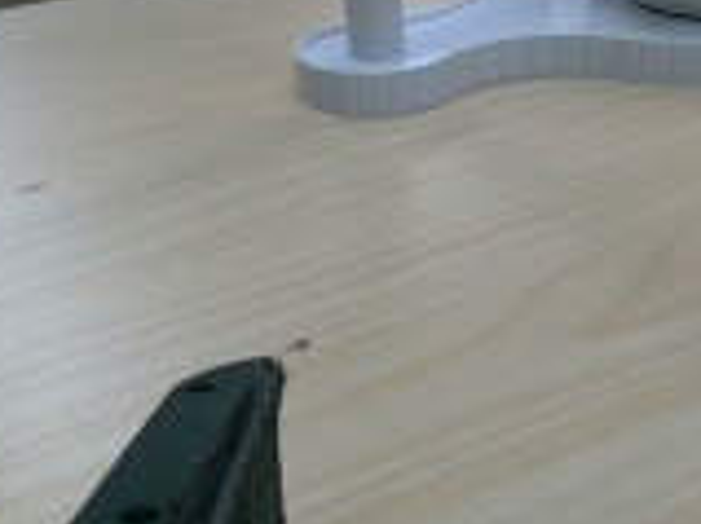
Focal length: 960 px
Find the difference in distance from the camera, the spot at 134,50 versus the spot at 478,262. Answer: I'd say 15.6 centimeters.
